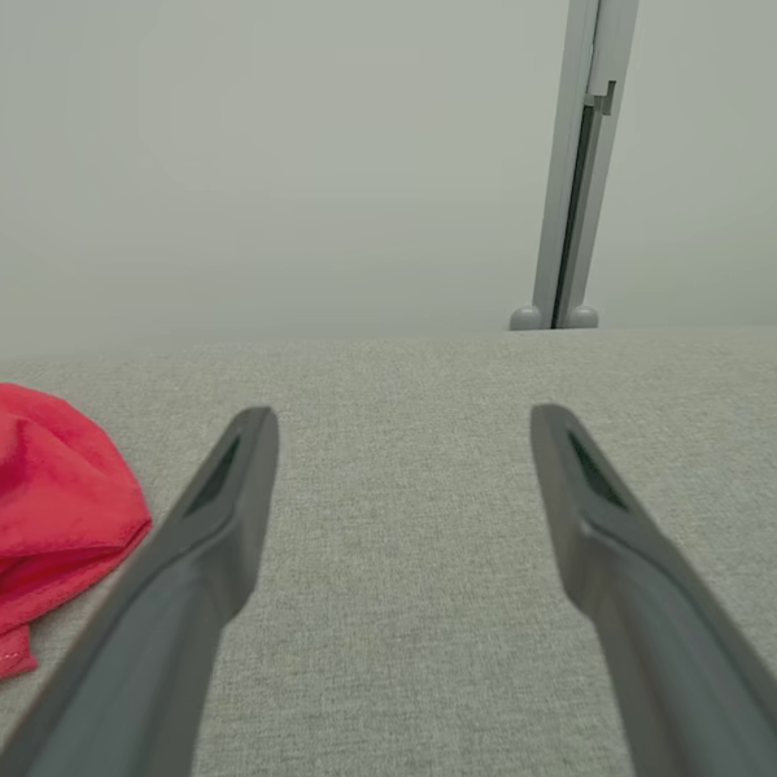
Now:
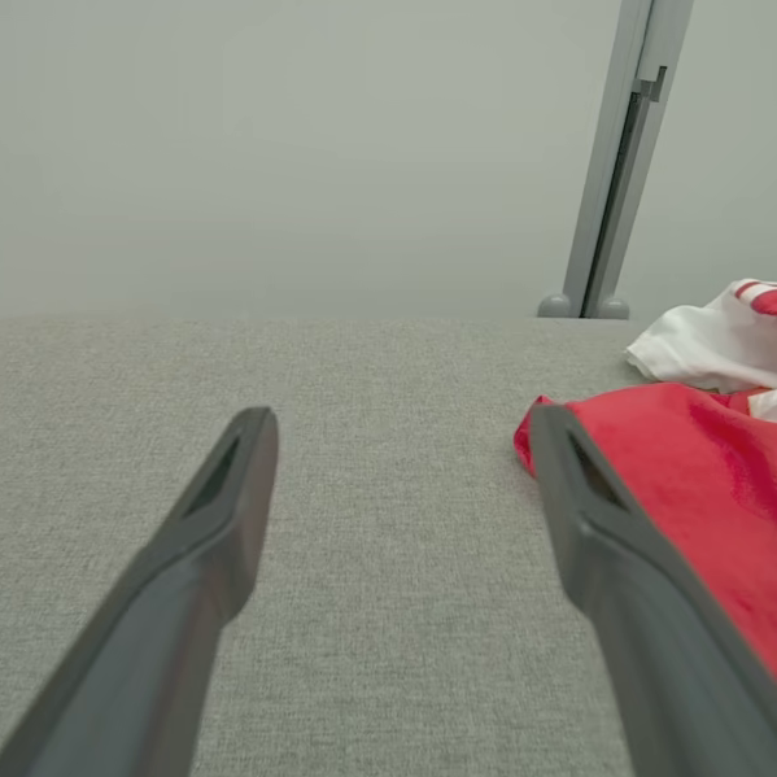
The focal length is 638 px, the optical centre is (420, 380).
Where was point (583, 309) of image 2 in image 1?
[553, 319]
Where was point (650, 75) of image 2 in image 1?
[600, 90]
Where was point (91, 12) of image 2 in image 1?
[52, 59]
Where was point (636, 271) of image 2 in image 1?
[603, 280]
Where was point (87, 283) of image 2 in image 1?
[63, 323]
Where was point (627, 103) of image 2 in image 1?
[580, 116]
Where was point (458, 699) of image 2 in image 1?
[423, 707]
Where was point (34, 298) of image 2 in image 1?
[11, 341]
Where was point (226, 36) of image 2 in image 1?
[186, 75]
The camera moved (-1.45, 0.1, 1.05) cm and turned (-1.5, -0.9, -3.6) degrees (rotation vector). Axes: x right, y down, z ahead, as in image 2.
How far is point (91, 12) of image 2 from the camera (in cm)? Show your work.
In image 1: (52, 59)
Lens distortion: too large to triangulate
Depth by eye ≈ 59.6 cm
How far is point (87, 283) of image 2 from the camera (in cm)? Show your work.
In image 1: (63, 323)
Lens distortion: small
With the camera's turn undone = (63, 323) rotated by (1.5, 0.9, 3.6) degrees = (80, 285)
Parallax in x = 80 − 87 = -7 px, too small to triangulate
Depth by eye ≈ 74.9 cm
